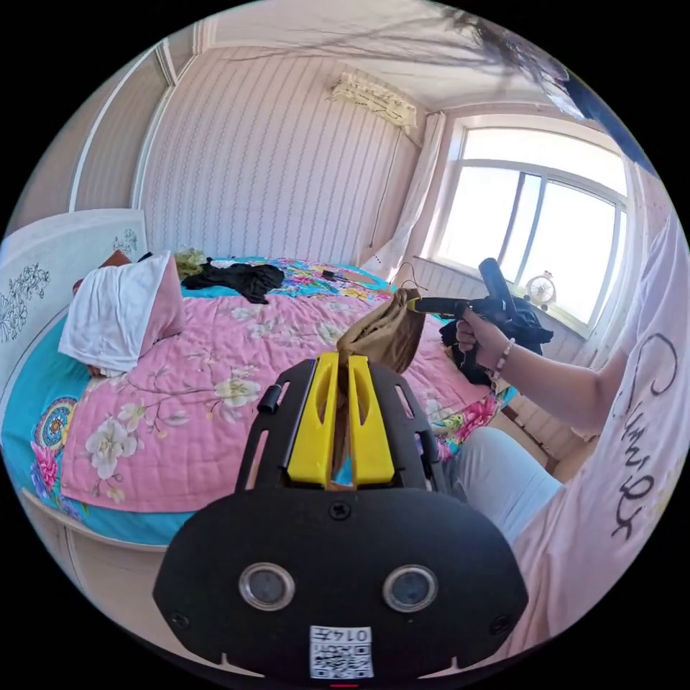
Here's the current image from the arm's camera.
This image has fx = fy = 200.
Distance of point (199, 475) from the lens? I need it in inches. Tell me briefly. Roughly 9.6 inches from the viewpoint.
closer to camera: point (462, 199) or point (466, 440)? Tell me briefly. Going with point (466, 440).
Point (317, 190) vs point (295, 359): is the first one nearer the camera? no
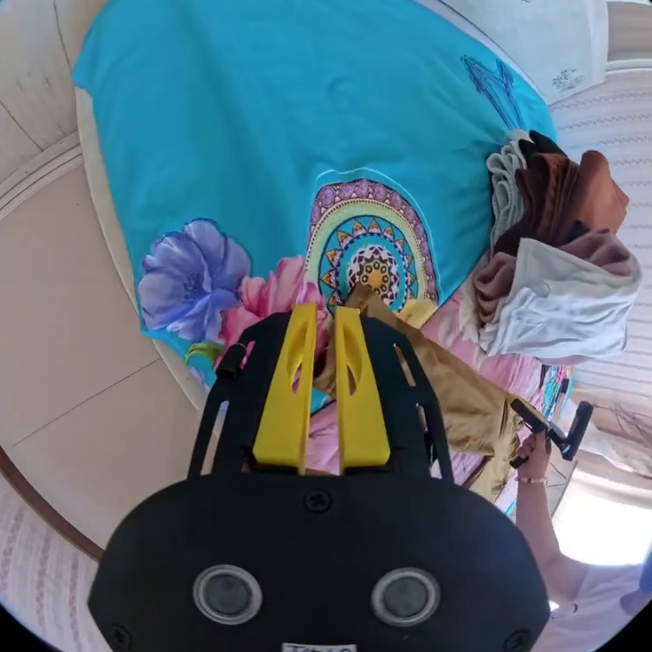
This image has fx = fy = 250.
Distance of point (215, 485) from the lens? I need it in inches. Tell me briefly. Roughly 2.0 inches from the viewpoint.
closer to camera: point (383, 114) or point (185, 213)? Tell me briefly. Going with point (185, 213).
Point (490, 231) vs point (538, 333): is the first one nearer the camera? no
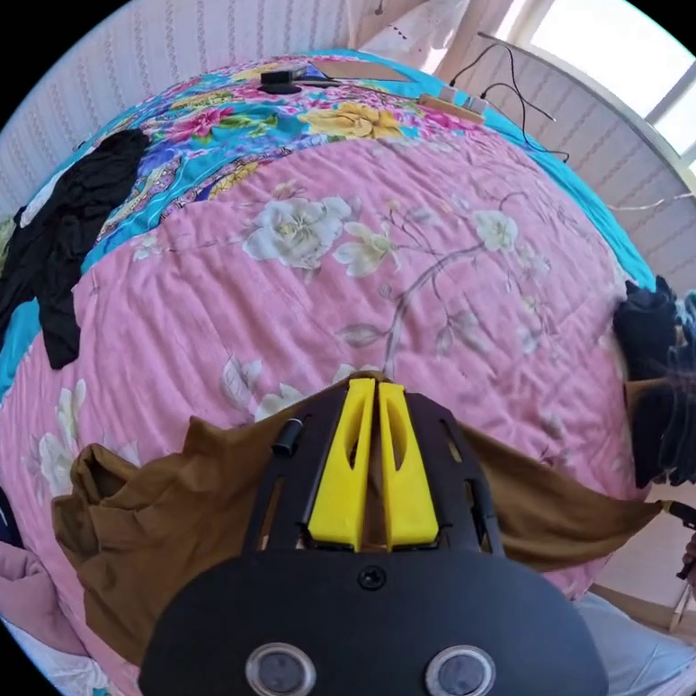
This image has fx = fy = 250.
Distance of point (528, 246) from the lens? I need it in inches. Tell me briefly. Roughly 13.3 inches from the viewpoint.
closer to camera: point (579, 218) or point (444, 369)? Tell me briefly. Going with point (444, 369).
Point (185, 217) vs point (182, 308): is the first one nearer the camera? no
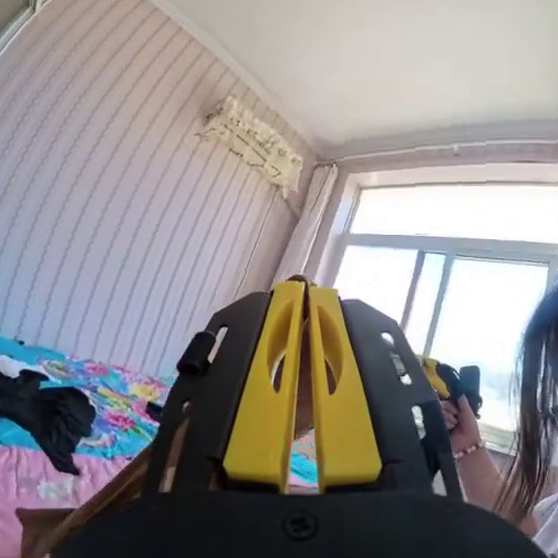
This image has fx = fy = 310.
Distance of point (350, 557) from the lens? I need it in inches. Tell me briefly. Roughly 1.6 inches from the viewpoint.
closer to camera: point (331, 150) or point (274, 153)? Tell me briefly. Going with point (274, 153).
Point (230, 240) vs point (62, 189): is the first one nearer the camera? no
